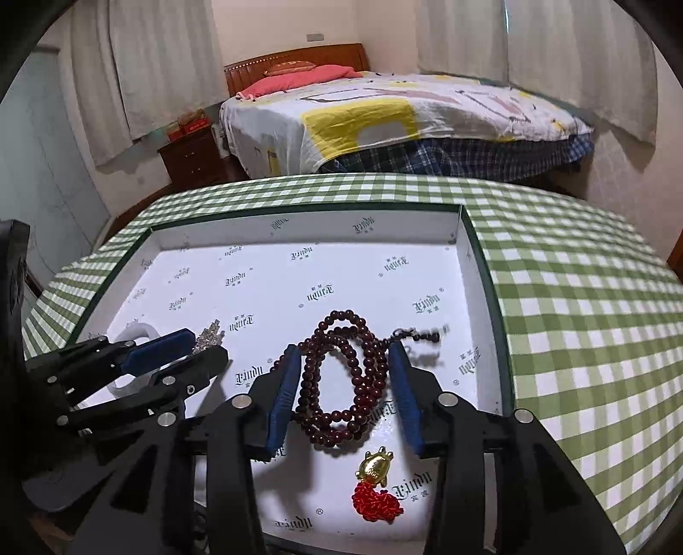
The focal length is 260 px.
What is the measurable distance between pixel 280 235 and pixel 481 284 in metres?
0.165

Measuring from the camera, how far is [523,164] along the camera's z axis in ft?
2.051

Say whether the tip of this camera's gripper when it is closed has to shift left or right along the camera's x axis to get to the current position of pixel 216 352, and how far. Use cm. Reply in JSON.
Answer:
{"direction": "left", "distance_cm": 7.5}

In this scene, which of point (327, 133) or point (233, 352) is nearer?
point (233, 352)

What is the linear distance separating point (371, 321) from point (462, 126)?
534mm

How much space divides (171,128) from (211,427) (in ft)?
7.693

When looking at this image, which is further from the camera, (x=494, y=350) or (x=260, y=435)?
(x=494, y=350)

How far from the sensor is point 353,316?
150 mm

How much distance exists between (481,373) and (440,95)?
706 millimetres

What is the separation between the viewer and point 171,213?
0.386 m

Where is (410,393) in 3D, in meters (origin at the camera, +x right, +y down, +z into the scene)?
(0.022, 0.037, 0.083)

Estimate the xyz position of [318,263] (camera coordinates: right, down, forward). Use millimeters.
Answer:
(-21, -17, 200)

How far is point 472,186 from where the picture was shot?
0.978 ft

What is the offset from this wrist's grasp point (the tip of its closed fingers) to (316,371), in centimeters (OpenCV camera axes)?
(-1.6, 0.9, 0.6)

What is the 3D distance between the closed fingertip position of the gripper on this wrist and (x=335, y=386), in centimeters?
1.8

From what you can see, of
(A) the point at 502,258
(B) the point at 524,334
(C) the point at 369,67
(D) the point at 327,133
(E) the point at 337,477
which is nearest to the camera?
(E) the point at 337,477

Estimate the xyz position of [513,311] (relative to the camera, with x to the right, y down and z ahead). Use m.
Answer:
(0.112, 0.017, 0.148)

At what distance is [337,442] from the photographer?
0.105 meters

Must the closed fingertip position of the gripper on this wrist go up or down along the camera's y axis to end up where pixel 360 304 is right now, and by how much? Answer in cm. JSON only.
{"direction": "up", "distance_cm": 2.5}

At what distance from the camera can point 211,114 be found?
163.4cm

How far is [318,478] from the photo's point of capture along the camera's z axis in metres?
0.099

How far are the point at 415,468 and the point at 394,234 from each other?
16.4cm

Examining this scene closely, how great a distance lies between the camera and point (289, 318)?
16.8 centimetres

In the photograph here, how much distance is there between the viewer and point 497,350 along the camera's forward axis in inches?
4.06

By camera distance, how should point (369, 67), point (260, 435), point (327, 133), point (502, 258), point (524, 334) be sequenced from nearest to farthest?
point (260, 435), point (524, 334), point (502, 258), point (327, 133), point (369, 67)

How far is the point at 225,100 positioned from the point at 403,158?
205.0cm

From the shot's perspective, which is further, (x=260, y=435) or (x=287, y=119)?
(x=287, y=119)
